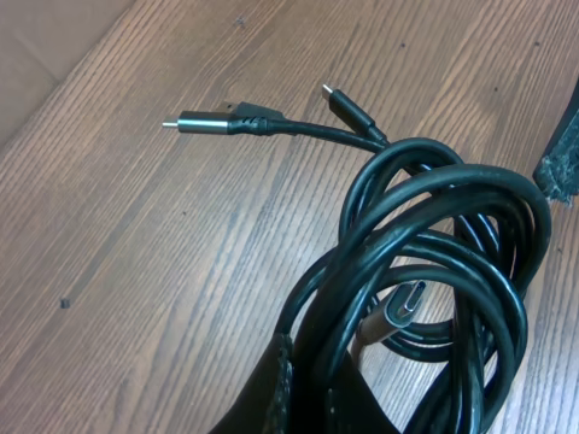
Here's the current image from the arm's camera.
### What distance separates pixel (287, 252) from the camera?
37.8 centimetres

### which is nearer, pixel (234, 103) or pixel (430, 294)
Pixel (430, 294)

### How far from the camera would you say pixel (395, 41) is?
44.9 centimetres

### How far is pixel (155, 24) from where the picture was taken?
47.8 centimetres

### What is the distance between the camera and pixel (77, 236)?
39.8 centimetres

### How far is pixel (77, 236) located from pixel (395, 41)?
40.3 centimetres

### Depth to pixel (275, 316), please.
36.0 centimetres

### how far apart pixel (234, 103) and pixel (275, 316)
23.4 centimetres

